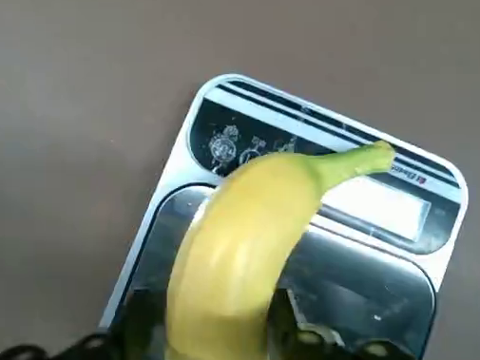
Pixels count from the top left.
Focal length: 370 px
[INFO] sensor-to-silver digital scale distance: 18 centimeters.
